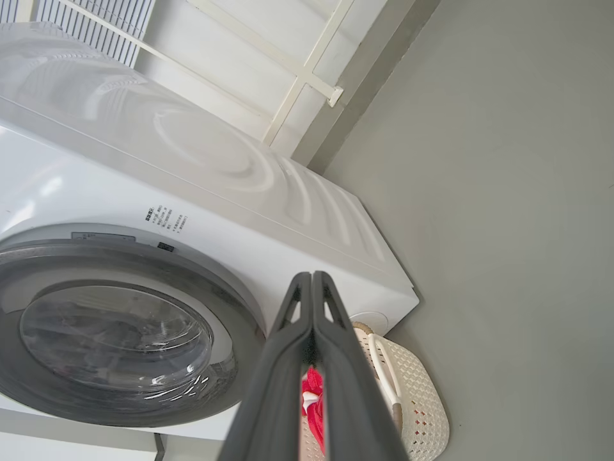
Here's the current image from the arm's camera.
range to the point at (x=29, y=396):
516 mm.
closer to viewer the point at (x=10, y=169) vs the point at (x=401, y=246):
The point at (x=10, y=169).
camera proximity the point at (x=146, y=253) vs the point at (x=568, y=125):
The point at (x=146, y=253).
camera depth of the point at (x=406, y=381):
446 mm.
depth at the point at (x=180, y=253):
448 mm.
